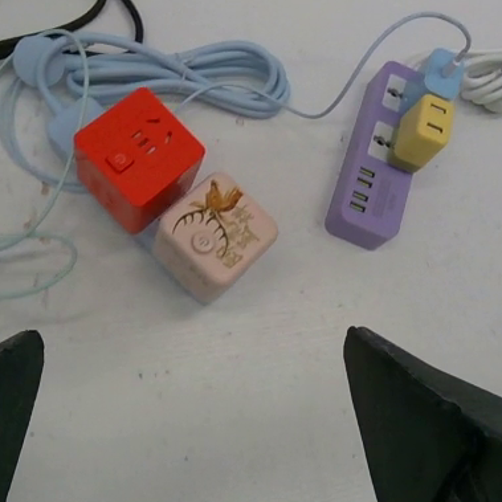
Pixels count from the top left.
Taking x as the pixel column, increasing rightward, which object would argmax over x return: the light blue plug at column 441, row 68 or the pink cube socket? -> The light blue plug
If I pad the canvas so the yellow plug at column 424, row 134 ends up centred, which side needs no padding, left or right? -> Left
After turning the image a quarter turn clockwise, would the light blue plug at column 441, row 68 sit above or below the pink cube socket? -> Below
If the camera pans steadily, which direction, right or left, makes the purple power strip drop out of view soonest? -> Left
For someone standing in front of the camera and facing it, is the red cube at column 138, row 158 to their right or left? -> Right
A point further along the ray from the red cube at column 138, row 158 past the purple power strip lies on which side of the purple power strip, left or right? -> Right
